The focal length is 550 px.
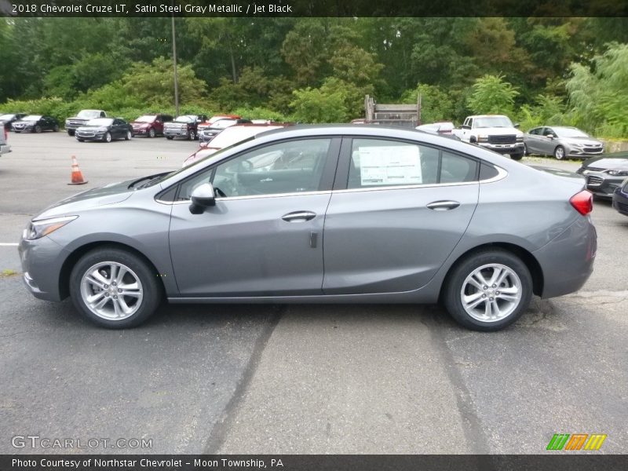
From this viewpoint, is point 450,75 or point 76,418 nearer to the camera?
point 76,418

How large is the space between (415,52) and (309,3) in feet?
38.6

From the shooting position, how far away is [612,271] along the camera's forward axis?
6.25 meters

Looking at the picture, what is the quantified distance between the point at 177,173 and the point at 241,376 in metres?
1.86

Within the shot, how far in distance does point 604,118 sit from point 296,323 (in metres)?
27.7

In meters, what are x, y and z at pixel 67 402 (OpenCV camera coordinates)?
(-1.52, 1.03, 3.35)

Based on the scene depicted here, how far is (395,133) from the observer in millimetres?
4457

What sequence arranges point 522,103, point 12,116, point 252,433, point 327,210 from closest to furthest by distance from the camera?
point 252,433, point 327,210, point 12,116, point 522,103

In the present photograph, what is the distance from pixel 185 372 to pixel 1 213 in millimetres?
7536

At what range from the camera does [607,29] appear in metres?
38.9

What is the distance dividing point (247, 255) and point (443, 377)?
1693 mm

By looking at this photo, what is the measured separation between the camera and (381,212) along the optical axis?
423 centimetres

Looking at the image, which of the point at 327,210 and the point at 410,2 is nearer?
the point at 327,210

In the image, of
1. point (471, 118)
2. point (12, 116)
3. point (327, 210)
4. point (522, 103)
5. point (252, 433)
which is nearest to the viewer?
point (252, 433)

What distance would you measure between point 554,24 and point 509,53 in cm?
457

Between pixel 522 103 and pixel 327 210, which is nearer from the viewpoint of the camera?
pixel 327 210

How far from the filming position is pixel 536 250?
427 centimetres

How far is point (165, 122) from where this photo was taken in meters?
38.7

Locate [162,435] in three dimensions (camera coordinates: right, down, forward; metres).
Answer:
(-0.84, 1.11, 3.03)

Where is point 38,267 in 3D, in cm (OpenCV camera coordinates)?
(-219, 25, 434)

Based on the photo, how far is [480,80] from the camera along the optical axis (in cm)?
4178

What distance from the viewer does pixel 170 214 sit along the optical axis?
14.1 feet

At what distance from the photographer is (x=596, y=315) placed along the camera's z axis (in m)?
4.83
